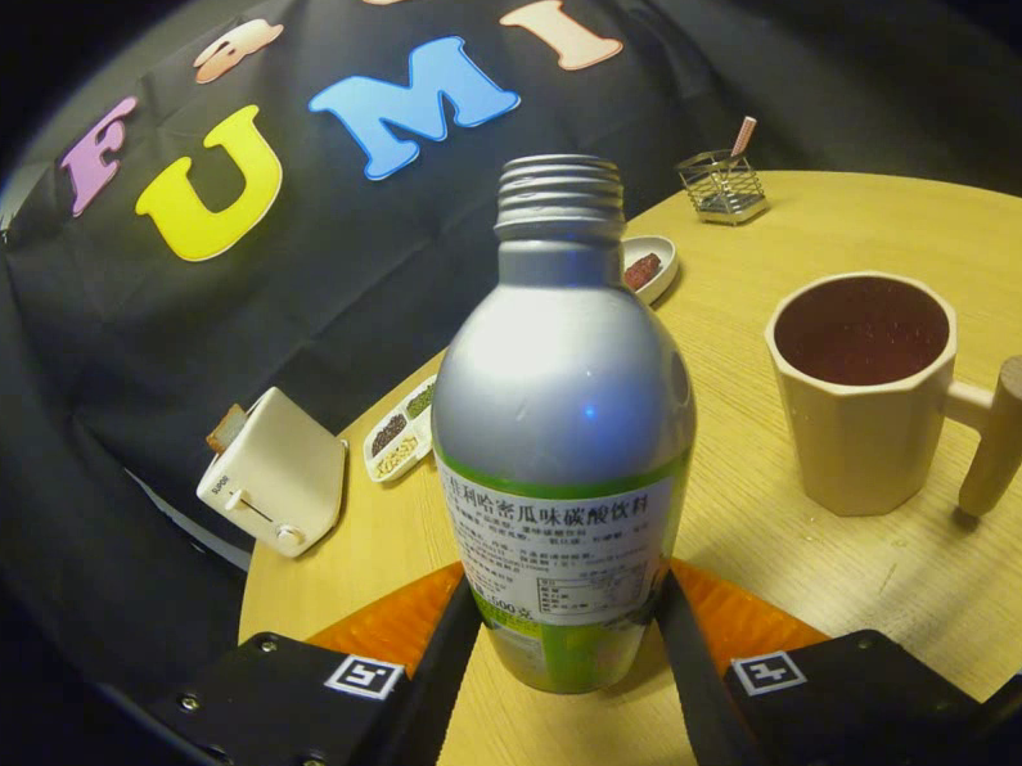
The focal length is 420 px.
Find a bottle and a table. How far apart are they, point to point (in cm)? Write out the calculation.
Bottle: pixel (563, 437), depth: about 7.6 cm
Table: pixel (892, 590), depth: about 14.0 cm
Difference in the image plane: about 18.8 cm
Depth difference = 14.0 - 7.6 = 6.4 cm
Distance = sqrt(difference in the image plane^2 + depth difference^2) = sqrt(18.8^2 + 6.4^2) = 19.9 cm
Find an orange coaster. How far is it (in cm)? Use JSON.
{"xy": [390, 622], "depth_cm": 9.5}
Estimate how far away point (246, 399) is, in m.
0.620
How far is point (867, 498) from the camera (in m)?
0.164
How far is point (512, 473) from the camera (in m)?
0.079
